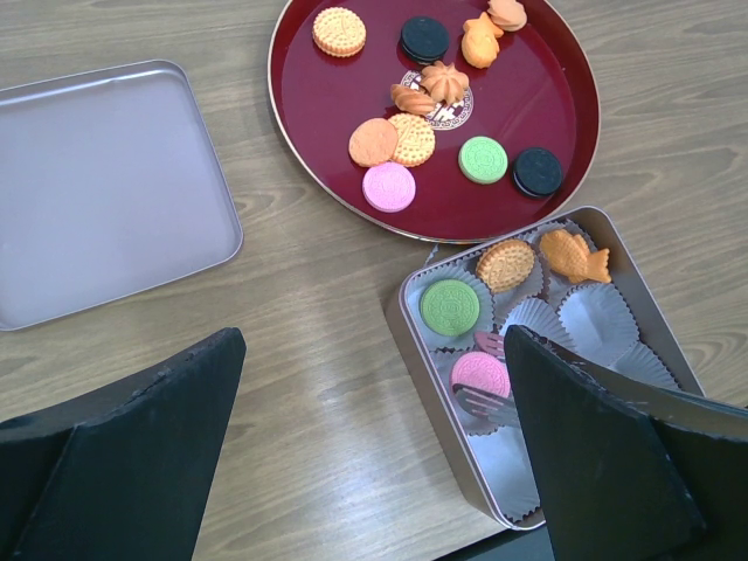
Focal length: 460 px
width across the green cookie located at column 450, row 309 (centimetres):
4.5
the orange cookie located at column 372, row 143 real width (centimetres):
4.3
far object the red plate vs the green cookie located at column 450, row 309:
red plate
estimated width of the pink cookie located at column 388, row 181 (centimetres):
4.3
